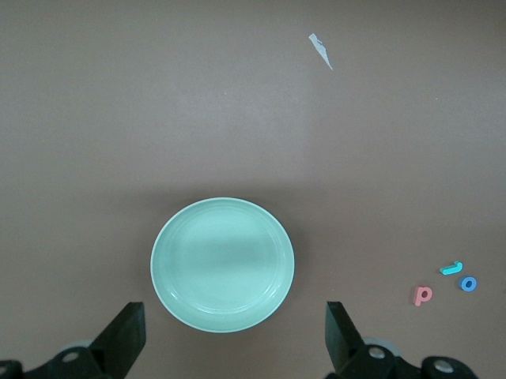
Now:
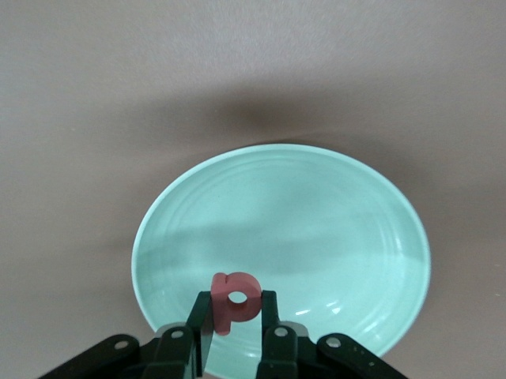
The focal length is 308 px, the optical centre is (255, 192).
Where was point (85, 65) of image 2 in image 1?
[151, 155]
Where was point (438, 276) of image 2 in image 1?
[304, 278]
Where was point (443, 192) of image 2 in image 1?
[305, 232]
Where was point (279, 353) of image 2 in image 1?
on the gripper
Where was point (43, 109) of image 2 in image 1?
[124, 170]
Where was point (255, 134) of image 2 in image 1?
[222, 195]
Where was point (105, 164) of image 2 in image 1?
[147, 199]
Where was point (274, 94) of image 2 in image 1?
[232, 179]
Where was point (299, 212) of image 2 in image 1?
[237, 234]
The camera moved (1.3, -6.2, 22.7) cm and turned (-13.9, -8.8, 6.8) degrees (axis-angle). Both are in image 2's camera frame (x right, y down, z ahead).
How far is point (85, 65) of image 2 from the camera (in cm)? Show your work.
In image 1: (151, 155)
Lens distortion: small
Without the rotation = (151, 155) rotated by (13.9, 8.8, -6.8) degrees = (189, 89)
Shift in x = 189 - 85 = 104 px
Pixels from centre = 189 - 255 = -66 px
Depth = (focal length × move right - pixels from centre × move ahead) / shift = (308 × 1.3 - (-66) × 22.7) / 104 = (400.4 - (-1498.2)) / 104 = 1898.6 / 104 = 18.3 cm
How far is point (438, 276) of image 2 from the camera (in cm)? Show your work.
In image 1: (304, 278)
Lens distortion: small
Without the rotation = (304, 278) rotated by (13.9, 8.8, -6.8) degrees = (357, 194)
Shift in y = 194 - 276 = -82 px
Pixels from centre = 194 - 192 = 2 px
Depth = (focal length × move down - pixels from centre × move ahead) / shift = (308 × (-6.2) - 2 × 22.7) / (-82) = (-1909.6 - 45.4) / (-82) = -1955 / (-82) = 23.8 cm
